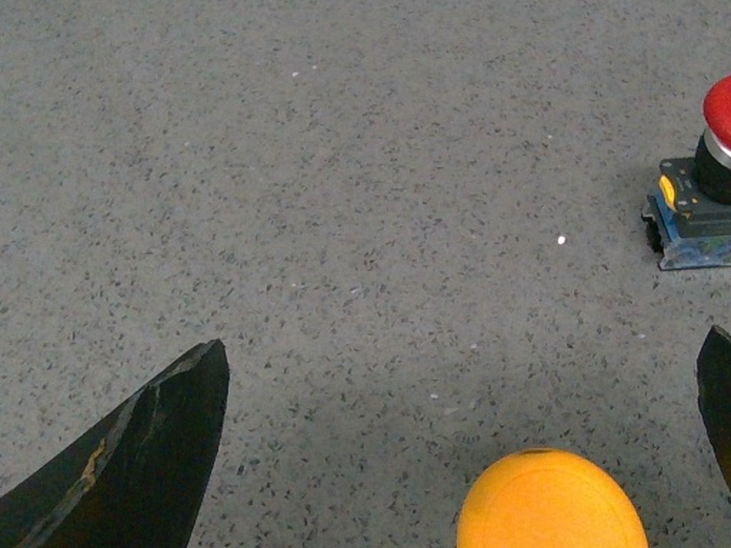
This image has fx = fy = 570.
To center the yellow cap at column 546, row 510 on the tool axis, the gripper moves 2.0 centimetres to the right and 3.5 centimetres down.
